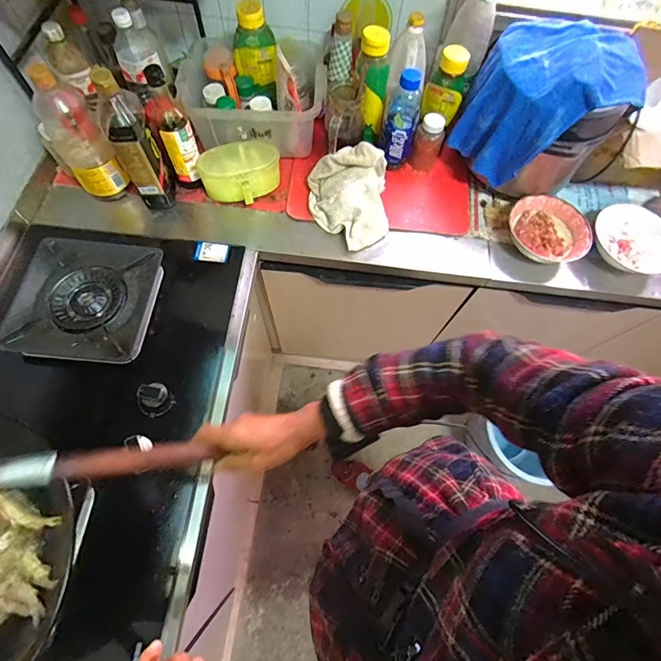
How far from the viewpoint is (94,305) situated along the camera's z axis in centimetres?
68.5

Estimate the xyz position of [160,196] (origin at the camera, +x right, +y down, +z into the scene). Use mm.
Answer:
(-347, -274, 783)

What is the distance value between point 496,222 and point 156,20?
3.008 feet

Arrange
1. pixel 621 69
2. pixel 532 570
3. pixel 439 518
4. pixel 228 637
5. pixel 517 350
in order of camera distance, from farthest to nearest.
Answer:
pixel 228 637 → pixel 621 69 → pixel 439 518 → pixel 517 350 → pixel 532 570

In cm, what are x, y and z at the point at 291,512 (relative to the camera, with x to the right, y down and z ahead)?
(-12.1, 57.2, 121.9)

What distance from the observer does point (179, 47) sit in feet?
2.85

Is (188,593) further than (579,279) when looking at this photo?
No

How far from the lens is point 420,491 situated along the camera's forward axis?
1.653ft

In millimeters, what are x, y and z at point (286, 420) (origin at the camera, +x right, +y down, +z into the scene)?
(-52, 108, 464)

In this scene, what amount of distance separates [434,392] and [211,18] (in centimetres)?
91.1

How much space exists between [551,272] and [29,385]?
3.499 ft

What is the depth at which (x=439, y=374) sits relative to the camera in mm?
400

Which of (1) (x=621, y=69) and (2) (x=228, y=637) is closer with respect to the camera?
(1) (x=621, y=69)

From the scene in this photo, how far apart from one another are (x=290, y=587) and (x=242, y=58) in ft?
4.49

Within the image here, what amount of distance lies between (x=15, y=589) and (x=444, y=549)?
52.5 cm

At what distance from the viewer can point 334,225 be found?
0.79 m

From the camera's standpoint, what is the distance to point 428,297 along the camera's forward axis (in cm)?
124.7

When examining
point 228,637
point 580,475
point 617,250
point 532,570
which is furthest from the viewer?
point 228,637

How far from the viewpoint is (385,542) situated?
459 mm

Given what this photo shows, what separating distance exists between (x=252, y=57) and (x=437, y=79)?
0.38 metres

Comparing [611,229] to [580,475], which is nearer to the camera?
[580,475]

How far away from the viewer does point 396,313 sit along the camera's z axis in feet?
4.32

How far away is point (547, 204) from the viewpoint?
807 millimetres
